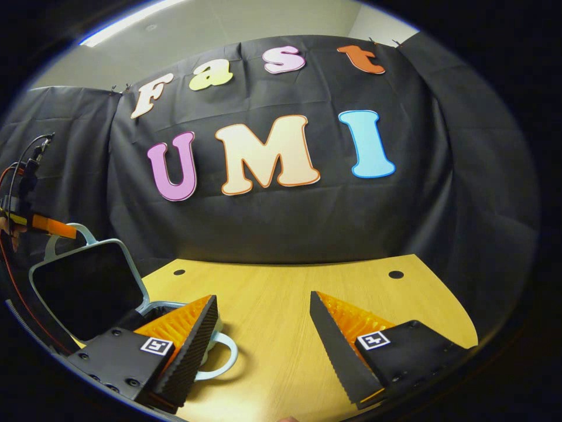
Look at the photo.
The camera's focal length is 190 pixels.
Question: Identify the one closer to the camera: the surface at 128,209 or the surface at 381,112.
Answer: surface at 381,112

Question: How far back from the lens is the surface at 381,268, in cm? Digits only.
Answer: 59.2

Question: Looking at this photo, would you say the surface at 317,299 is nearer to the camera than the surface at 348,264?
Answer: Yes

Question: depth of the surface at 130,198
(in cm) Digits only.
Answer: 74.3

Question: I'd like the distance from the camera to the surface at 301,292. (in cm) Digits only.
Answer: 50.9

